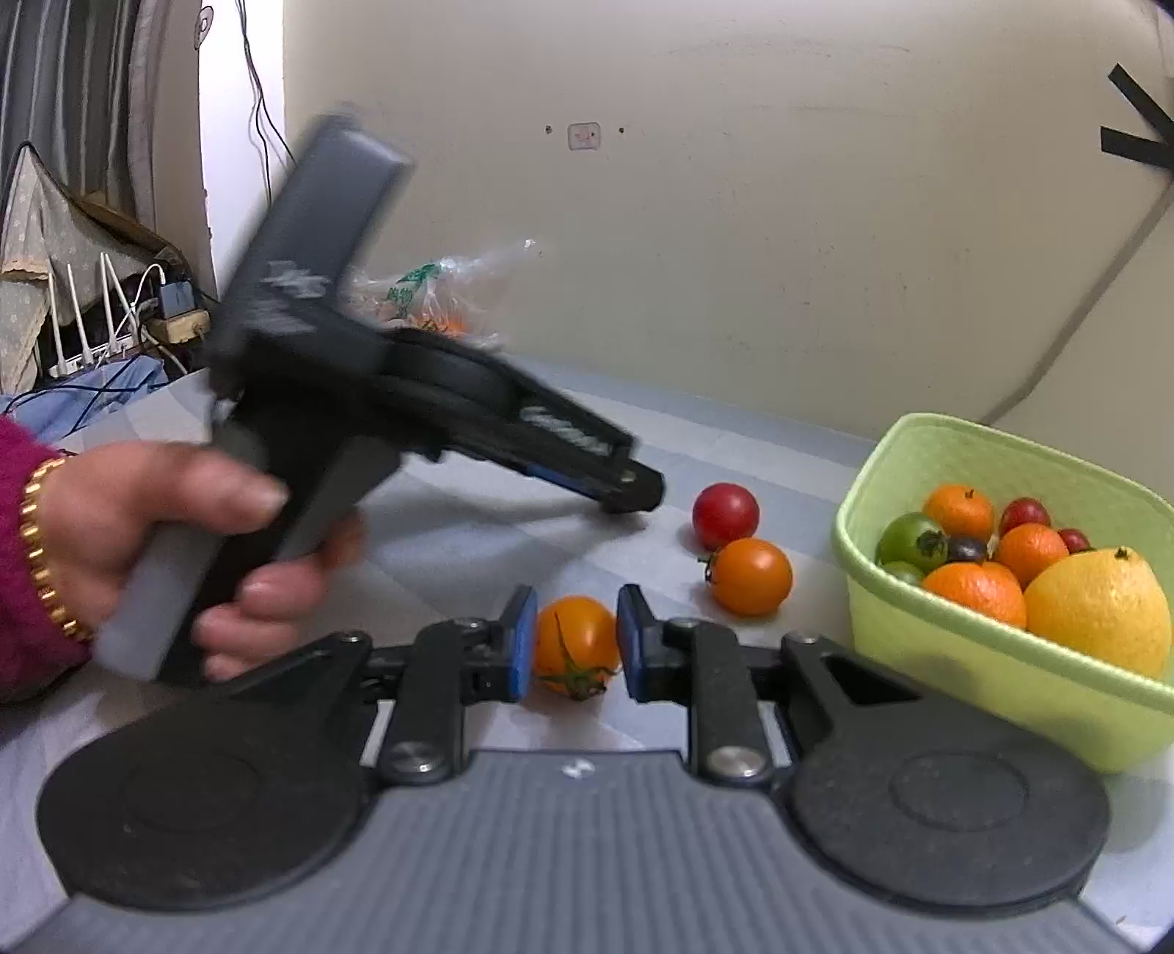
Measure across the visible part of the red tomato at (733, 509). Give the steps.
Physical size: about 3.0 cm
Edge pixels: (693, 527), (756, 500)
Apparent size = sqrt((756 - 693)^2 + (527 - 500)^2) = 69 px
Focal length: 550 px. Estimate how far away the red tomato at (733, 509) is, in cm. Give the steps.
Distance = focal length * physical size / apparent size = 550 * 3.0 / 69 = 23.9 cm
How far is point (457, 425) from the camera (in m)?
0.134
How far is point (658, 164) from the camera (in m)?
0.384
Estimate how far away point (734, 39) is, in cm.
29.8
